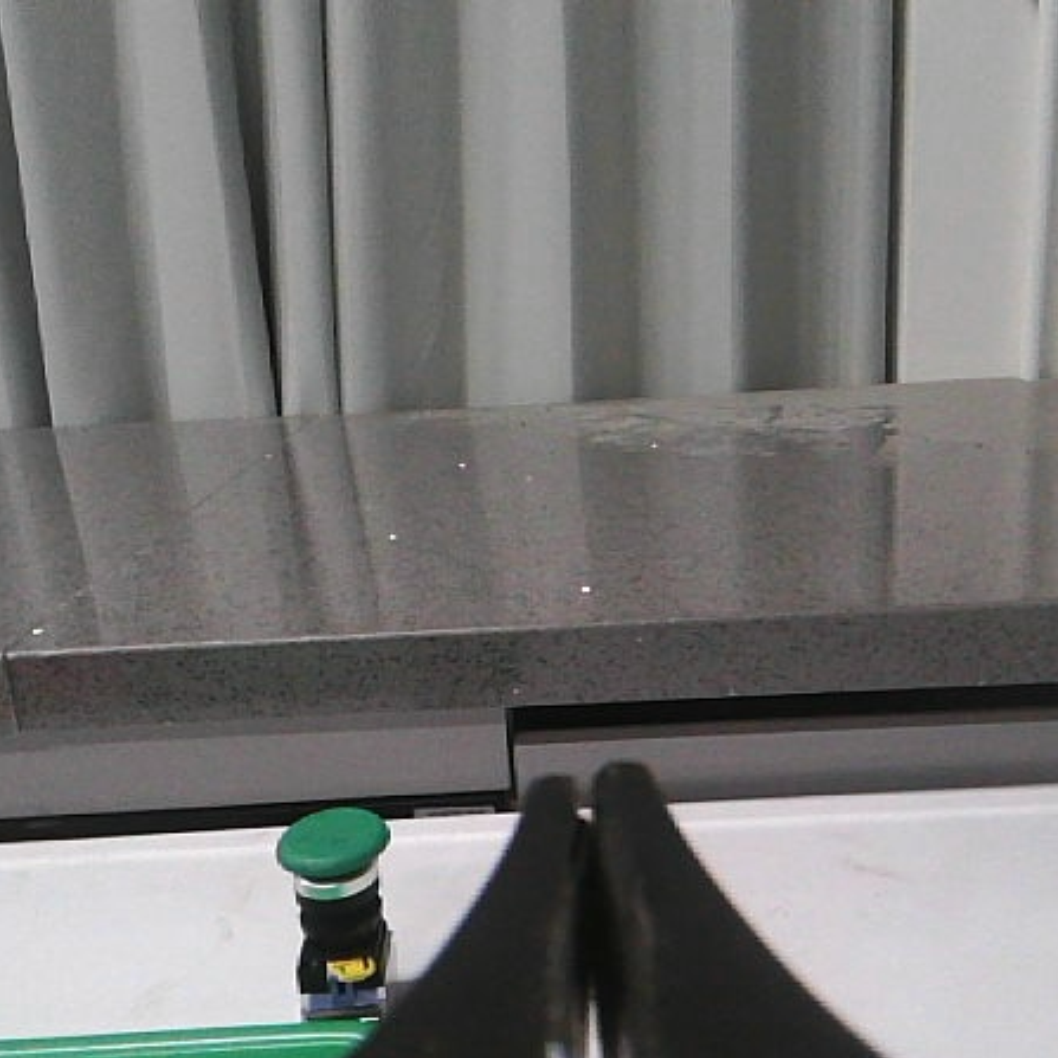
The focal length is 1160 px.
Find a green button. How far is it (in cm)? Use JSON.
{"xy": [337, 900], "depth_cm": 39.7}
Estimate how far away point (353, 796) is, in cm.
56.8
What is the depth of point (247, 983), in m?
0.452
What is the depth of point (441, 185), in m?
1.105
